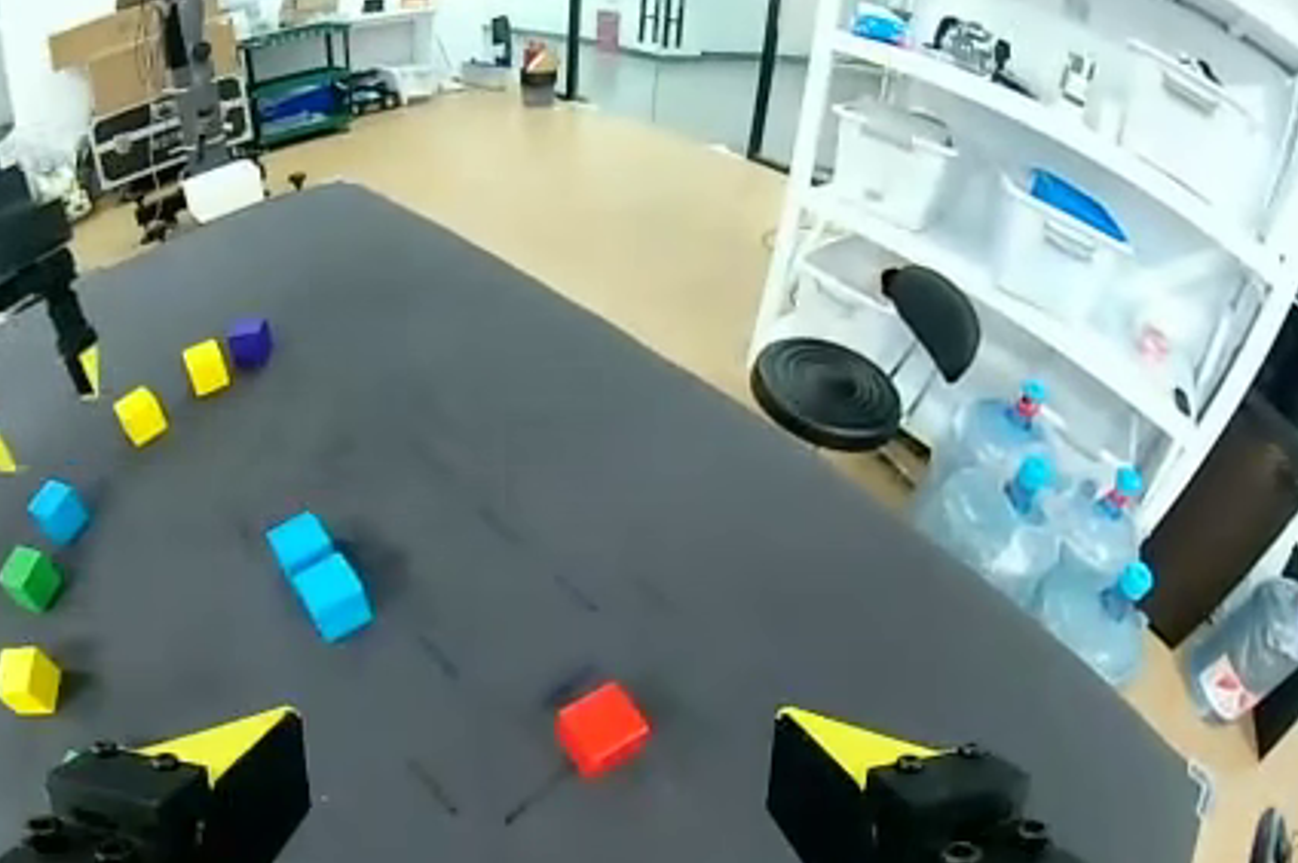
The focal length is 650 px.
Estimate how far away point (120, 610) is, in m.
0.332
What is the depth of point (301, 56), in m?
3.191
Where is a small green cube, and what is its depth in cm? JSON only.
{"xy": [29, 576], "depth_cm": 30.8}
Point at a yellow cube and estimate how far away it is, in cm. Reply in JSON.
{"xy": [29, 674], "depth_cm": 26.1}
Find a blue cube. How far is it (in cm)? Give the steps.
Position in the image: (329, 589)
Endpoints: (316, 563), (351, 631)
Apparent size = sqrt((351 - 316)^2 + (631 - 563)^2) = 76 px
Actual size: about 4.1 cm
Distance = focal length * actual size / apparent size = 650 * 4.1 / 76 = 35.1 cm
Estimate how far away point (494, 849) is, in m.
0.262
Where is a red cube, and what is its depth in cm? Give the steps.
Position in the image: (598, 729)
Endpoints: (568, 751), (636, 708)
Apparent size = sqrt((636 - 568)^2 + (751 - 708)^2) = 80 px
Actual size: about 3.6 cm
Distance = focal length * actual size / apparent size = 650 * 3.6 / 80 = 29.2 cm
